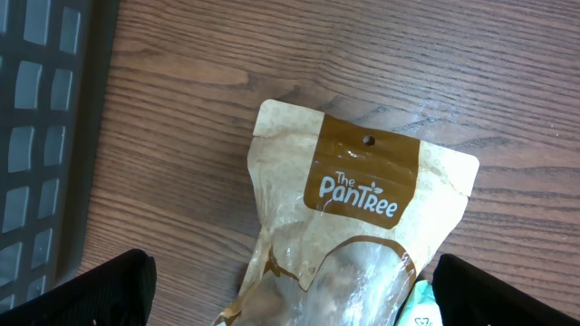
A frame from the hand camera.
Input: How big is the gap between the gripper tips and the brown PanTree pouch (cm)? Round it. Use a full sentence.
Output: The gap from the gripper tips to the brown PanTree pouch is around 10 centimetres.
